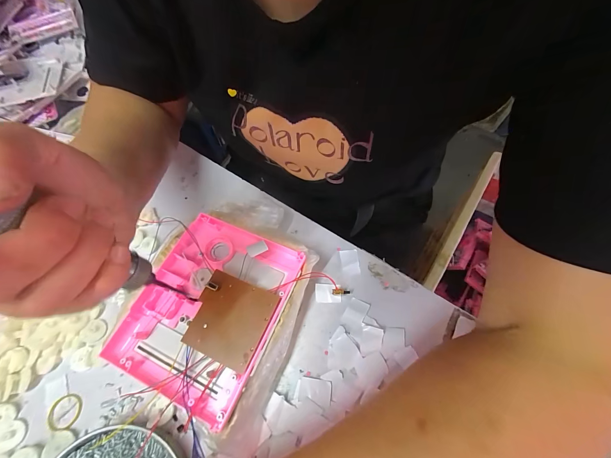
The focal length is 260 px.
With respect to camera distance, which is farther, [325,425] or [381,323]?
[381,323]

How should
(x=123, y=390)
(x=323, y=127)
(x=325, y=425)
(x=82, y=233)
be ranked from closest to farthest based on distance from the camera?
(x=82, y=233), (x=323, y=127), (x=325, y=425), (x=123, y=390)

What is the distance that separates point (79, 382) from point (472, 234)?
92.7cm

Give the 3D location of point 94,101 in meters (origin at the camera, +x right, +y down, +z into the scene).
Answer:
(-0.226, -0.136, 0.280)

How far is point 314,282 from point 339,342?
0.067m

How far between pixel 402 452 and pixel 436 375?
0.045m

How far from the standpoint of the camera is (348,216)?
36.0cm

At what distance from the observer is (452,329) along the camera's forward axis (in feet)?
0.887

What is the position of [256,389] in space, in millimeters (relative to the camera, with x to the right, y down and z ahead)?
(-43, 142, 231)

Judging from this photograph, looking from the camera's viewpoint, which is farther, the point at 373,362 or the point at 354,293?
the point at 354,293

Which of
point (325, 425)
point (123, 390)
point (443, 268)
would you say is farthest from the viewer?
point (443, 268)

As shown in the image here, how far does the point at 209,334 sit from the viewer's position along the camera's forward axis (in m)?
0.243

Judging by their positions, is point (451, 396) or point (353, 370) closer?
point (451, 396)

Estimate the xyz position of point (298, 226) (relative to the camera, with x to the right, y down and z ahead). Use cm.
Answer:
(-0.9, -0.3, 33.3)

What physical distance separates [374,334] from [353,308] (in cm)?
3.3

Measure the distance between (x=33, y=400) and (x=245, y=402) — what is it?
0.728ft

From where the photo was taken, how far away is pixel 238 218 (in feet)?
0.972

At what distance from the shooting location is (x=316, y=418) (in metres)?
0.237

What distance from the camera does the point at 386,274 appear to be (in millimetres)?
301

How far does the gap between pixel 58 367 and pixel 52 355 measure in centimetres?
1.4

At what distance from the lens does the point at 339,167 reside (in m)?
0.240

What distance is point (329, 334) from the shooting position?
27.4 cm

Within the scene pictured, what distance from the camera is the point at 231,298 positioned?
257mm
